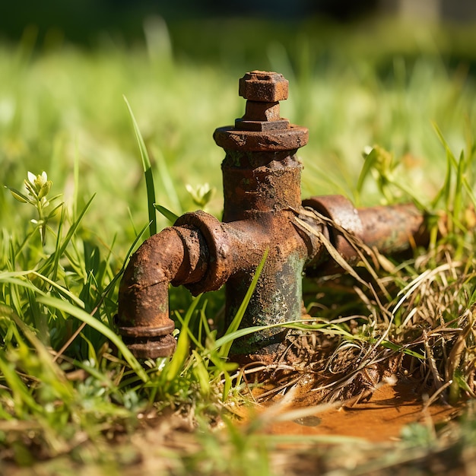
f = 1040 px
d(the green grass blade at (145, 172), the hex nut at (264, 87))	9.9 cm
longest extent of the hex nut	3.1 cm
the pipe flange at (261, 139) span	5.8 cm
